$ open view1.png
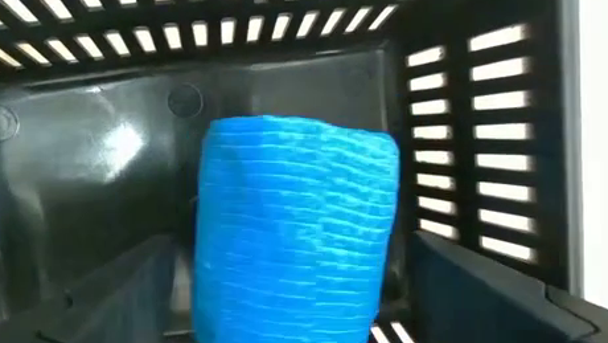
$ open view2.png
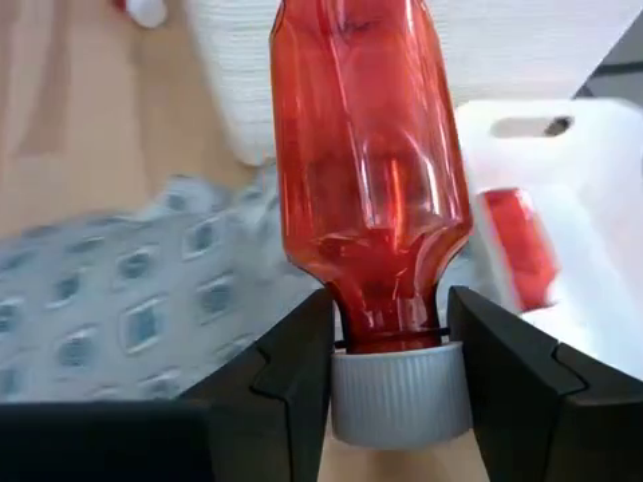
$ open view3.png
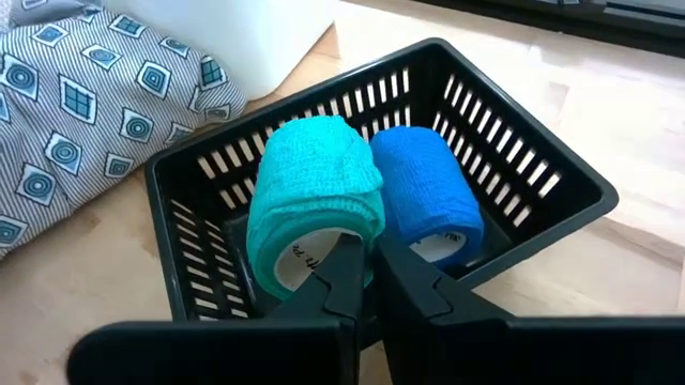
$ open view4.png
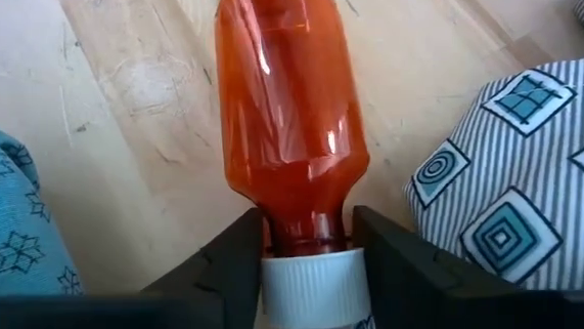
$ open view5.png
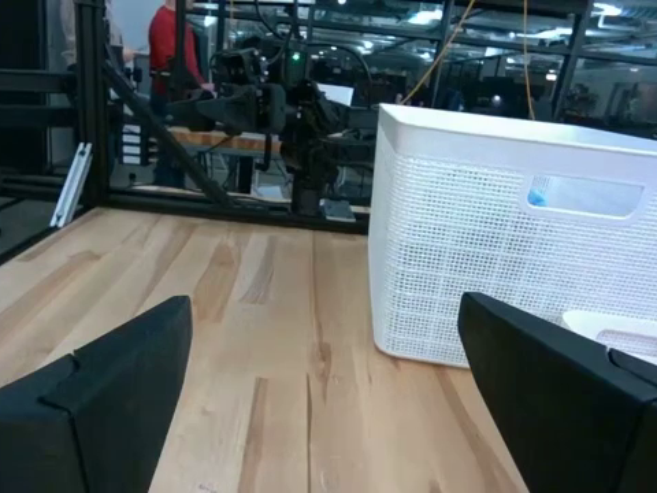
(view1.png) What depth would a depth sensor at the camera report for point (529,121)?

Approximately 101 mm.

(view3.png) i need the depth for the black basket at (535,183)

I'd say 150 mm.

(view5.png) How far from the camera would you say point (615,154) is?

Estimated at 376 mm.

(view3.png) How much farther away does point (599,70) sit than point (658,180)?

Roughly 46 mm farther from the camera.

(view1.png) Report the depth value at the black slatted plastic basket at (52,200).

Estimated at 119 mm.

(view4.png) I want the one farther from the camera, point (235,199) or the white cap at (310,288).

Point (235,199) is further.

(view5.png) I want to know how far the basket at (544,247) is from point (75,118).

My estimate is 739 mm.

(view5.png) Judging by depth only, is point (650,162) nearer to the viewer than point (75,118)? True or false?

True

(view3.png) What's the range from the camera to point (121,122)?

The depth is 188 mm.

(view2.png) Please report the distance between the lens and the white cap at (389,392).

Its depth is about 81 mm.

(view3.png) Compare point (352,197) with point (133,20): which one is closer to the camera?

Point (352,197).

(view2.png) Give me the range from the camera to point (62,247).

Depth: 208 mm.

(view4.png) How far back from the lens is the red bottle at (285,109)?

89 mm, roughly.

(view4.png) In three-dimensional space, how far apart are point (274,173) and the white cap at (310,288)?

Looks like 31 mm.

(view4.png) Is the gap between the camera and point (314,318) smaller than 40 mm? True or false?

False

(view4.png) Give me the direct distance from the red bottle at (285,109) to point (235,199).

Looks like 36 mm.

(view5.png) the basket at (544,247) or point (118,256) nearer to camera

The basket at (544,247) is nearer.

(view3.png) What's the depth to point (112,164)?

It's about 196 mm away.

